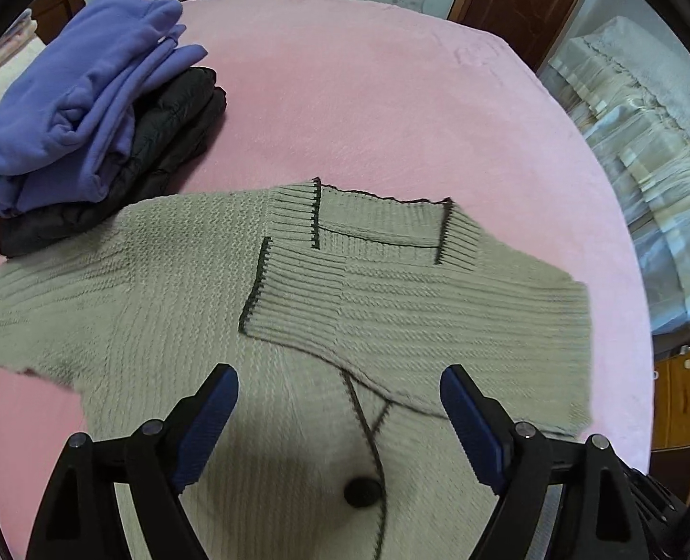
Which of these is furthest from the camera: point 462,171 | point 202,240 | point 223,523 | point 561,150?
point 561,150

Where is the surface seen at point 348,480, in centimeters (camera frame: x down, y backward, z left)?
(15.9, -19.4, -0.4)

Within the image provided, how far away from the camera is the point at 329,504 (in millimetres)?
183

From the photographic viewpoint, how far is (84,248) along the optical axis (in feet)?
0.650

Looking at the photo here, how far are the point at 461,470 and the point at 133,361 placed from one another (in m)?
0.307

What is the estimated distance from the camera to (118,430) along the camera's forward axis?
0.171 metres

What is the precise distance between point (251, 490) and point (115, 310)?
20.1 cm

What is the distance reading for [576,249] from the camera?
342 mm

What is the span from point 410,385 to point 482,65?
2.711 ft

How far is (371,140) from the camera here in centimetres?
35.4

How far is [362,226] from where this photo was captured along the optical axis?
291 millimetres

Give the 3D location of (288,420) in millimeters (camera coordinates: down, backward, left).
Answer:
(109, -207, 43)

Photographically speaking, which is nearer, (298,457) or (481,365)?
(298,457)

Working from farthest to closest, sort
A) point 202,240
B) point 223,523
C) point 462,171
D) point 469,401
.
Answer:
1. point 462,171
2. point 202,240
3. point 223,523
4. point 469,401

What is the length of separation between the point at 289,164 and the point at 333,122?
0.343ft

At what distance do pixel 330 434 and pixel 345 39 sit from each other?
74.7cm

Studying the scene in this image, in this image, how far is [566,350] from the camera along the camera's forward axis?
10.25 inches

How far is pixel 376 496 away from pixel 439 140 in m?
0.434

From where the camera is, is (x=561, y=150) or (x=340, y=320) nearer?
(x=340, y=320)

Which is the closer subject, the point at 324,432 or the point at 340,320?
the point at 324,432

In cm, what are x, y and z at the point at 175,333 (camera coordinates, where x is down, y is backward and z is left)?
(4.4, -21.5, 14.3)

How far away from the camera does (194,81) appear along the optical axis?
246 mm

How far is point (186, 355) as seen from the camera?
0.210 m
